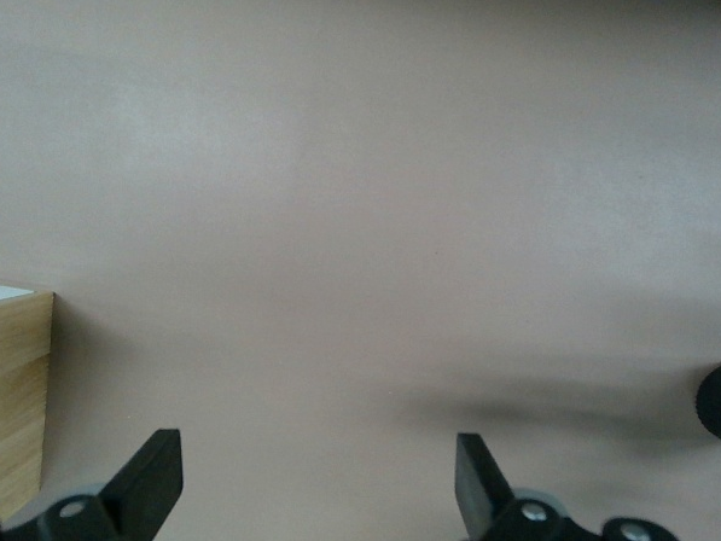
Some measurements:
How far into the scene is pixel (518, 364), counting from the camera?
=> 53.9 cm
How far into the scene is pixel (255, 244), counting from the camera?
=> 53.2 cm
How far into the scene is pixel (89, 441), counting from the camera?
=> 56.2 cm
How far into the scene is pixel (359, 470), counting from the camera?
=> 55.8 cm
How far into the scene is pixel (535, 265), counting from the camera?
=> 52.7 cm
